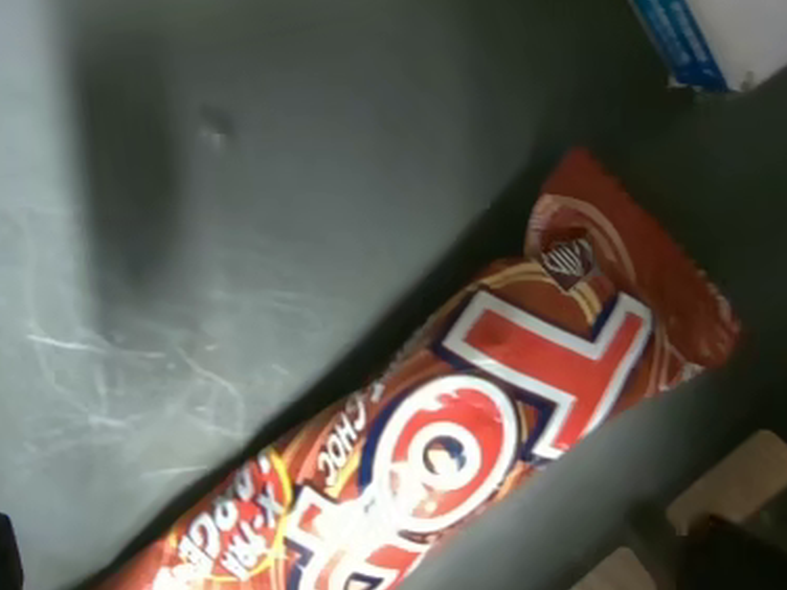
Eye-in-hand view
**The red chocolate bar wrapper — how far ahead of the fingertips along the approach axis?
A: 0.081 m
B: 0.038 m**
B

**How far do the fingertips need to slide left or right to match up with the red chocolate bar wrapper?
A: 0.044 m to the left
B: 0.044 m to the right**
B

